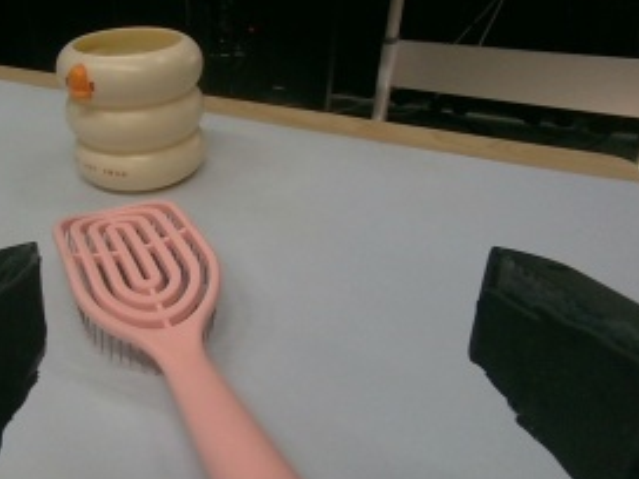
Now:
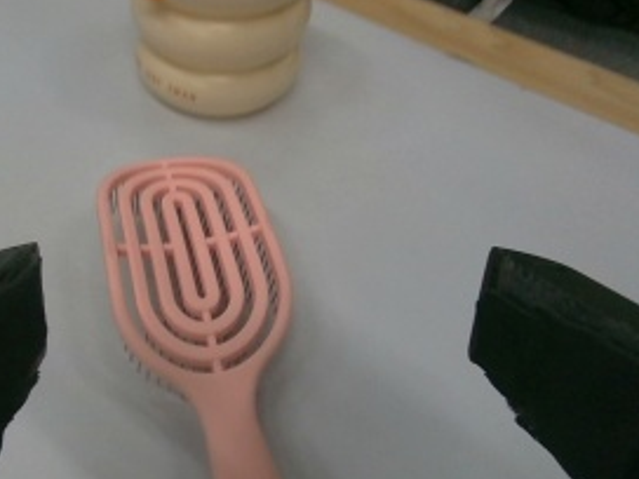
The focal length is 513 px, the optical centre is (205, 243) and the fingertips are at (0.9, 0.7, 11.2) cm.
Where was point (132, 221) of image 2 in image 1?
[84, 241]
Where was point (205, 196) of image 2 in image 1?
[141, 221]
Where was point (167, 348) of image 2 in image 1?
[124, 316]
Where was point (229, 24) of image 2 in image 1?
[142, 112]
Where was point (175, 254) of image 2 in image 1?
[121, 257]
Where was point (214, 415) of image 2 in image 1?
[171, 357]
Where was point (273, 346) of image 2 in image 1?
[209, 305]
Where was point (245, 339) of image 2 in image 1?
[185, 303]
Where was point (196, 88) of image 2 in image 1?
[125, 167]
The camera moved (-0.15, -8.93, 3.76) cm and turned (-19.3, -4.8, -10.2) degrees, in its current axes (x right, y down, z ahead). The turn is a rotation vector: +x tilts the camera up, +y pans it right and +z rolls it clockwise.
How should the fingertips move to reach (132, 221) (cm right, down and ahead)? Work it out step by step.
Match in image 1: (84, 241)
Lens distortion: small
With the camera's turn undone = (84, 241) rotated by (19.3, 4.8, 10.2) degrees = (141, 44)
Disparity in y = 44 - 221 = -177 px
Pixels from centre = 44 - 243 = -199 px
Depth = (focal length * move down - pixels from centre * move ahead) / disparity = (513 * (-8.93) - (-199) * 3.76) / (-177) = (-4581.09 - (-748.24)) / (-177) = -3832.85 / (-177) = 21.7 cm
Right of the camera = (x - centre x) * depth / focal length = (132 - 205) * 21.7 / 513 = -3.1 cm
Down from the camera = (y - centre y) * depth / focal length = (221 - 243) * 21.7 / 513 = -0.9 cm
Offset = (right, down, depth) - fingertips = (-3.1, -0.9, 21.7) - (0.9, 0.7, 11.2) = (-4.0, -1.6, 10.5) cm
If I closed now, would that point be between the fingertips? no
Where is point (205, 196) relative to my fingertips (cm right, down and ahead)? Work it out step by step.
Match in image 1: (141, 221)
Lens distortion: small
With the camera's turn undone = (141, 221) rotated by (19.3, 4.8, 10.2) degrees = (203, 32)
Disparity in y = 32 - 196 = -164 px
Pixels from centre = 32 - 243 = -211 px
Depth = (focal length * move down - pixels from centre * move ahead) / disparity = (513 * (-8.93) - (-211) * 3.76) / (-164) = (-4581.09 - (-793.36)) / (-164) = -3787.73 / (-164) = 23.1 cm
Right of the camera = (x - centre x) * depth / focal length = (205 - 205) * 23.1 / 513 = 0.0 cm
Down from the camera = (y - centre y) * depth / focal length = (196 - 243) * 23.1 / 513 = -2.1 cm
Offset = (right, down, depth) - fingertips = (0.0, -2.1, 23.1) - (0.9, 0.7, 11.2) = (-0.9, -2.8, 11.9) cm
If I closed now, would that point be between the fingertips? no
